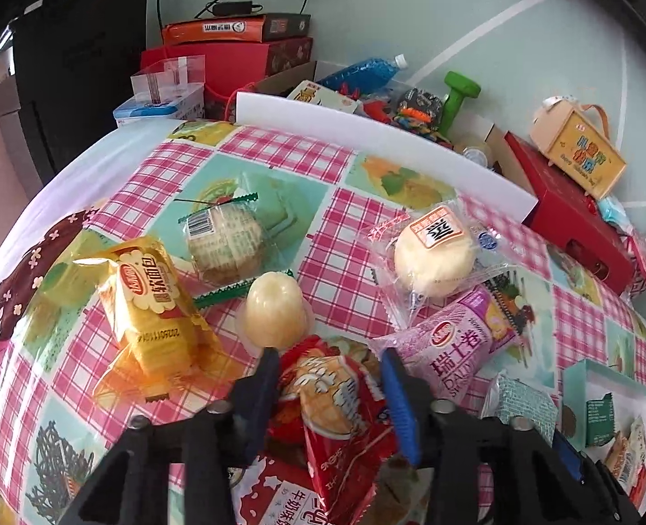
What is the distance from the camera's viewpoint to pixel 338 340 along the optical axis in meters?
0.163

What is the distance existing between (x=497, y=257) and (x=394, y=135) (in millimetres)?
192

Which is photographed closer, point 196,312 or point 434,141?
point 196,312

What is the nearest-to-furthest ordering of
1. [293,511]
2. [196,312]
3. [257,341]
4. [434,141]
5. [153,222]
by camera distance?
[293,511]
[196,312]
[257,341]
[153,222]
[434,141]

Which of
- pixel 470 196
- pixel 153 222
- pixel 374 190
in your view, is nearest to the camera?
pixel 153 222

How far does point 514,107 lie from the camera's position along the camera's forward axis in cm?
41.8

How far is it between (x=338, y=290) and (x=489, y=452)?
0.139 m

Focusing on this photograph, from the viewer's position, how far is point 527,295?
21.2 centimetres

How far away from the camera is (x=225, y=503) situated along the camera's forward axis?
3.9 cm

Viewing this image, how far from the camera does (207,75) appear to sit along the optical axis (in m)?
0.380

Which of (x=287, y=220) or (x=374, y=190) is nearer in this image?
(x=287, y=220)

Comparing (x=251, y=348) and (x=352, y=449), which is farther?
(x=251, y=348)

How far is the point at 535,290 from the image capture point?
21.6 cm

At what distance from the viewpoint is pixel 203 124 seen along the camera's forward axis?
27.2cm

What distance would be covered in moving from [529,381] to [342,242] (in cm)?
19.2

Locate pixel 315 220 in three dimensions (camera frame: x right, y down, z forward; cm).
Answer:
(-0.6, -3.3, 21.5)

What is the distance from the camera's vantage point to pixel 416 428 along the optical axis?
66mm

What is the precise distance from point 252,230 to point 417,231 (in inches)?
4.15

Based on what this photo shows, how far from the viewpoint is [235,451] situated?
0.060 m

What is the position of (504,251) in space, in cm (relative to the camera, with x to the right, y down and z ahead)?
(12.4, -1.0, 16.1)

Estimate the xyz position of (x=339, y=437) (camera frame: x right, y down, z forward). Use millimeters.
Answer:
(6, 60, 82)

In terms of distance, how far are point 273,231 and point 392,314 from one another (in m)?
0.104

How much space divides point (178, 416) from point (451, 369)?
14.8cm
